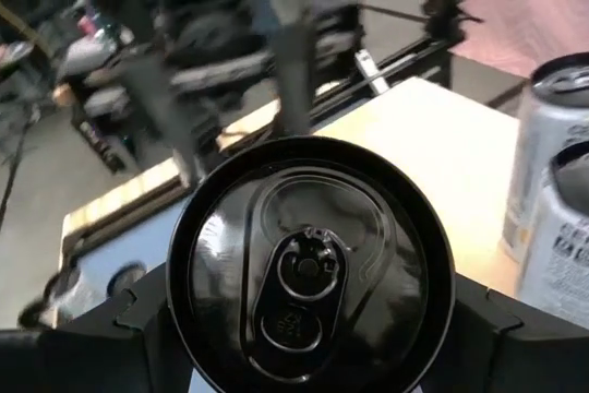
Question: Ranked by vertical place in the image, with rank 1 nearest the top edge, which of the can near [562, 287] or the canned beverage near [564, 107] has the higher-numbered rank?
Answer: the can

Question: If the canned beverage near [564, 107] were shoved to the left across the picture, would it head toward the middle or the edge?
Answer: the middle

